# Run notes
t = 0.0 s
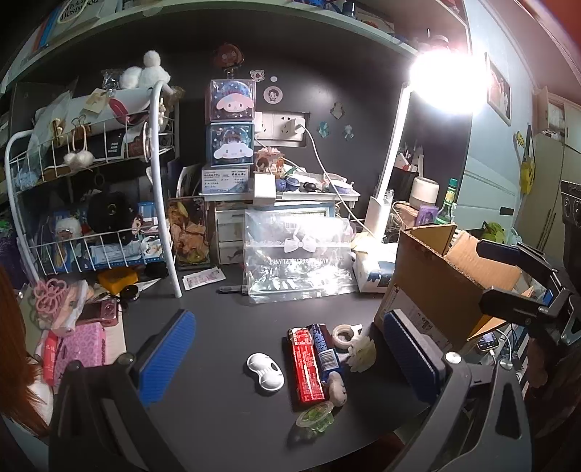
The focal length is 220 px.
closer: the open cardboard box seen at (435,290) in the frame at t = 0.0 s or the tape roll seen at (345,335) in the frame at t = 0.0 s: open cardboard box
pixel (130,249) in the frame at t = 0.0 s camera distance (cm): 30.6
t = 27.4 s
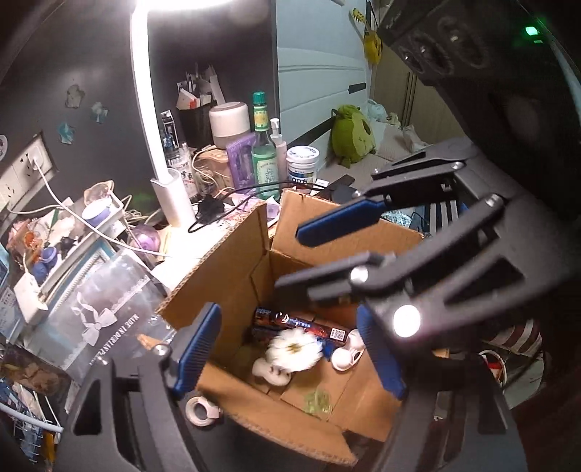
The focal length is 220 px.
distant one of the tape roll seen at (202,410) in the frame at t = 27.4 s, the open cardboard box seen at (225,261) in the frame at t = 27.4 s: tape roll
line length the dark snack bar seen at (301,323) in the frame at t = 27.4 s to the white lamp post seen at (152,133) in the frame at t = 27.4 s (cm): 36.3
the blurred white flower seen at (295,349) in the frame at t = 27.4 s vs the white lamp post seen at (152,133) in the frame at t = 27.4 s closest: blurred white flower
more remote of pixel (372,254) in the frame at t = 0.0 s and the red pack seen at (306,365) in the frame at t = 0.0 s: pixel (372,254) in the frame at t = 0.0 s
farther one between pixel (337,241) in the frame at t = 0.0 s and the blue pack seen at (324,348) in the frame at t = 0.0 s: pixel (337,241) in the frame at t = 0.0 s
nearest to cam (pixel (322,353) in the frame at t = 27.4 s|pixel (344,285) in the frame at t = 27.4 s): pixel (344,285) in the frame at t = 27.4 s
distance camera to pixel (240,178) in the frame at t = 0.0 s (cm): 41.3
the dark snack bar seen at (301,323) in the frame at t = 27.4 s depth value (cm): 26.2
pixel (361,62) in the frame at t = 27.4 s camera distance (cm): 117.7
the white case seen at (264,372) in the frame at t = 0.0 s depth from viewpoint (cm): 25.2
